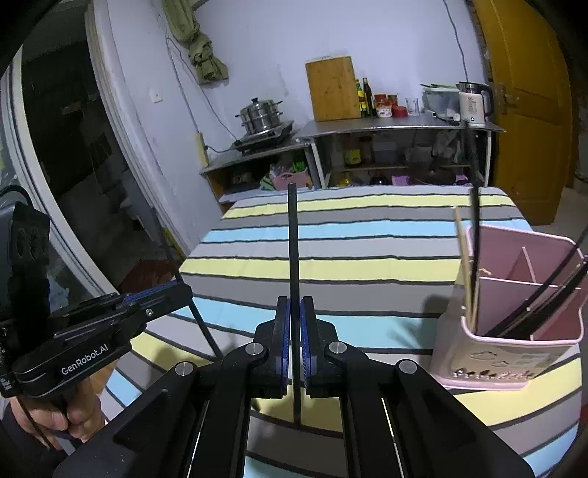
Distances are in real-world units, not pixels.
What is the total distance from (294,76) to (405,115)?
2.554 feet

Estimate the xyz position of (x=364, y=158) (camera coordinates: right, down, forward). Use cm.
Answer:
(48.1, -58.9, 138.4)

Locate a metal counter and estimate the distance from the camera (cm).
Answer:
(386, 127), 93.0 cm

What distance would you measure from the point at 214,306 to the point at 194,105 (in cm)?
145.1

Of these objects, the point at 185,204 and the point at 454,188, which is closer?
the point at 454,188

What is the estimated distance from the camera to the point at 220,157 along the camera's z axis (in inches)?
54.59

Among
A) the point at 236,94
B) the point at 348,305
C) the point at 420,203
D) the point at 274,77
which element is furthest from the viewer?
the point at 236,94

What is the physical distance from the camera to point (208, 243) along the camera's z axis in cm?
52.3

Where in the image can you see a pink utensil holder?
(489, 349)

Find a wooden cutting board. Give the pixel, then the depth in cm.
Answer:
(333, 88), 118.2 cm

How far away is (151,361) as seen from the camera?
0.292 metres

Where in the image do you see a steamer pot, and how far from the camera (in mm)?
(262,114), 1180 mm

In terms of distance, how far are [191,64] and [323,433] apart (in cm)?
192.2

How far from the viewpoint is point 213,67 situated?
117.9 cm

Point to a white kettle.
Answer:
[472, 105]

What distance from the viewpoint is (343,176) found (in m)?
1.510

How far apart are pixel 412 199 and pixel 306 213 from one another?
24.3cm

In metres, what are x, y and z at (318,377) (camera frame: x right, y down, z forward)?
(0.009, 0.046, 0.069)

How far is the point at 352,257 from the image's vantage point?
35.9cm

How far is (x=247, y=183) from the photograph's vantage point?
4.768 feet

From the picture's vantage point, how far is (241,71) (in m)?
1.257
